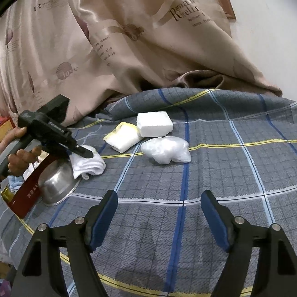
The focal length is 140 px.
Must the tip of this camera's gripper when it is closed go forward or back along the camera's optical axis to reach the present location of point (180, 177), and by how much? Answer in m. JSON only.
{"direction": "forward", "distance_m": 0.068}

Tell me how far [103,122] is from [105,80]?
15.6 cm

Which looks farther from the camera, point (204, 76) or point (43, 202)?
point (204, 76)

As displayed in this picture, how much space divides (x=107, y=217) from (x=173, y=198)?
4.08 inches

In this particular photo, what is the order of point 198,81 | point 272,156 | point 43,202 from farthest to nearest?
1. point 198,81
2. point 43,202
3. point 272,156

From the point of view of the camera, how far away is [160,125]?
0.291 m

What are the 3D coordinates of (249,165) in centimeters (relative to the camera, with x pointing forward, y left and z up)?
(16.8, -14.8, -2.3)

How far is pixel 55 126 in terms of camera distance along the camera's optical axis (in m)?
0.211

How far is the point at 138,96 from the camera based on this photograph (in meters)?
0.370

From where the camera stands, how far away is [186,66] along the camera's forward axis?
0.382 meters

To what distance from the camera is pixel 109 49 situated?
0.277 meters

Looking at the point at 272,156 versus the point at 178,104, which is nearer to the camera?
the point at 272,156

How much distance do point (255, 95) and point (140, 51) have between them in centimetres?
36.6

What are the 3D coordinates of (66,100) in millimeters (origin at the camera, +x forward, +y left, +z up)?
(264, 184, 109)

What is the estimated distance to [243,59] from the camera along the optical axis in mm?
212

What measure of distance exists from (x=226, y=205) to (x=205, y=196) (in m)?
0.062

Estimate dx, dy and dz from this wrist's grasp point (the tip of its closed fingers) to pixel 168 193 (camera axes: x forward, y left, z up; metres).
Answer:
(0.049, -0.015, -0.016)

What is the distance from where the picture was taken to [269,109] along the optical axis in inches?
8.93

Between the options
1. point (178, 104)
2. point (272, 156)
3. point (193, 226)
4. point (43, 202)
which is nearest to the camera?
point (193, 226)

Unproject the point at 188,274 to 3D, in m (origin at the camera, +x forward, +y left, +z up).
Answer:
(0.084, -0.034, -0.112)

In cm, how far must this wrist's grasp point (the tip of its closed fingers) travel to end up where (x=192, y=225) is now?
5.2

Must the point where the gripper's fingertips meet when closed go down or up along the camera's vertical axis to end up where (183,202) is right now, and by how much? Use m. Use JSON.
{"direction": "down", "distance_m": 0.022}

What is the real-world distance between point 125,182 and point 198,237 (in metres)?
0.141

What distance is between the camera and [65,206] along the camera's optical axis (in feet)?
0.680

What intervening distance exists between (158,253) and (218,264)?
0.197 feet

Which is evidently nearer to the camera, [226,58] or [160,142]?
[160,142]

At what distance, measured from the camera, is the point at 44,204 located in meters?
0.226
